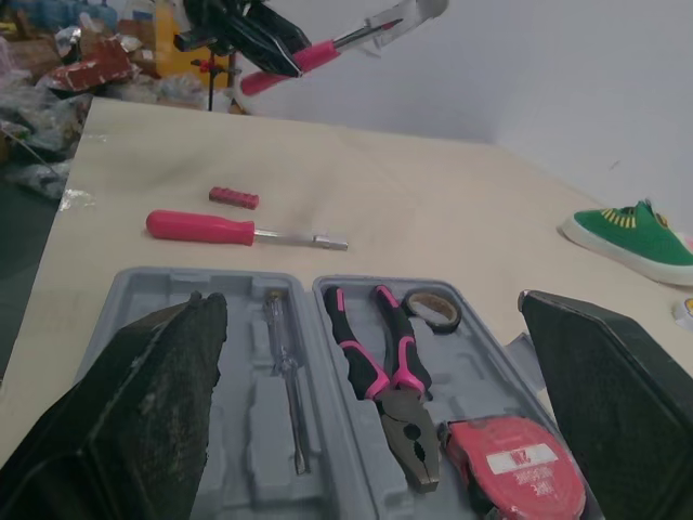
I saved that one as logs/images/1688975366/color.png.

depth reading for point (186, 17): 32.3 cm
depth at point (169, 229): 34.3 cm
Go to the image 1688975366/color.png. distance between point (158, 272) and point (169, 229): 7.6 cm
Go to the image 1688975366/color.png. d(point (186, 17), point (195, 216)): 15.2 cm
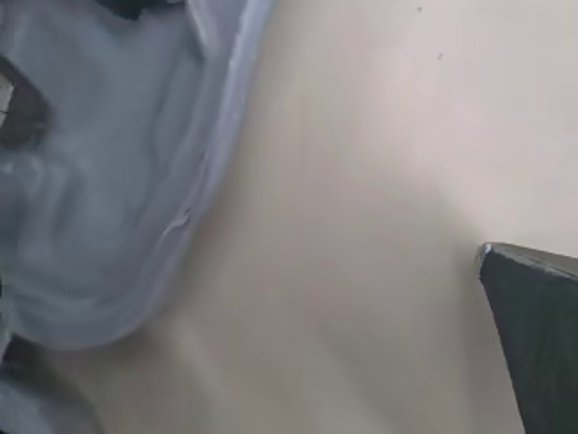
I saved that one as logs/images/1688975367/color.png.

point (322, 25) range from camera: 11.3 cm
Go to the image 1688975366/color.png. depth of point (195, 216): 35.2 cm
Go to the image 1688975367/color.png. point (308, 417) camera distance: 11.1 cm
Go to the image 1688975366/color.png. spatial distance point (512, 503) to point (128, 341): 18.6 cm
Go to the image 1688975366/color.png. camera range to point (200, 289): 28.3 cm
